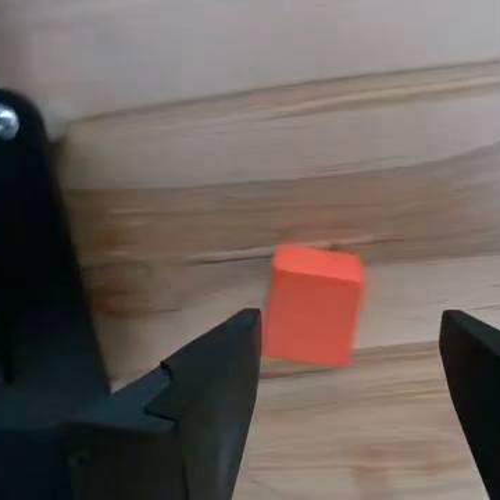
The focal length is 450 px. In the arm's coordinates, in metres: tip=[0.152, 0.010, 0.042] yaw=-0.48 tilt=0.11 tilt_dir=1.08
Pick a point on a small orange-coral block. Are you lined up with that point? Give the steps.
Small orange-coral block: at (314, 304)
Where the gripper would land: (351, 292)
Gap right in the picture ≈ -0.012 m
Gap up in the picture ≈ -0.004 m
Picture right, in the arm's axes = (cos(yaw), sin(yaw)) = (cos(-0.48), sin(-0.48)) = (0.887, -0.462)
Picture up, in the arm's axes = (-sin(yaw), cos(yaw)) = (0.462, 0.887)
Move = gap right × picture right + gap up × picture up = -0.012 × (0.887, -0.462) + (-0.004) × (0.462, 0.887) = (-0.012, 0.002) m
Goal = tip + move = (0.152, 0.010) + (-0.012, 0.002) = (0.140, 0.012) m
Length of the move = √((-0.012)² + 0.002²) = 0.012 m
Lined up (within 0.02 m)? 0.012 < 0.02, so yes
